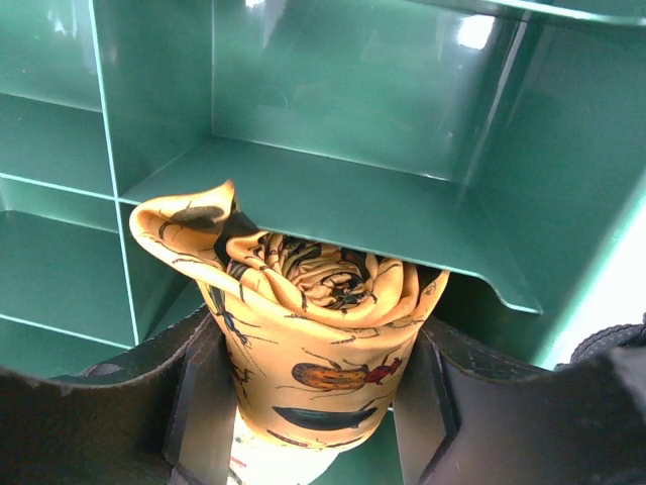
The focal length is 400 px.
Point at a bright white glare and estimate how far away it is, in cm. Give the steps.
Pixel: (474, 32)
Endpoints: (460, 27), (489, 34)
Size in pixels = √((489 - 460)² + (34 - 27)²) = 30 px
Physical size ≈ 1.0 cm
Distance from the camera = focal length · physical size / size in pixels = 400 · 1.0 / 30 = 13.3 cm
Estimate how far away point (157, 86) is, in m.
0.119
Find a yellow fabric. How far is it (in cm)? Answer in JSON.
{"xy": [319, 320], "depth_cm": 8.4}
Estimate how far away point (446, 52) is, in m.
0.135
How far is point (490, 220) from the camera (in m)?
0.130
